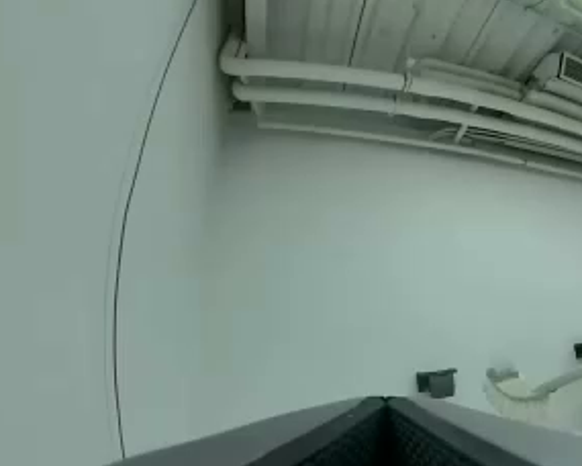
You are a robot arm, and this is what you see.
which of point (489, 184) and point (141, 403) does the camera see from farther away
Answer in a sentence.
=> Point (489, 184) is further.
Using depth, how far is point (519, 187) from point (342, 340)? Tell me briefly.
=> 1.65 m or so.
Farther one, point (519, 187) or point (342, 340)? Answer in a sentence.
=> I think point (519, 187).
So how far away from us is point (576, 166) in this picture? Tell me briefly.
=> Roughly 1.79 m.
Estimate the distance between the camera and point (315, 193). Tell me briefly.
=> 1.69 m.
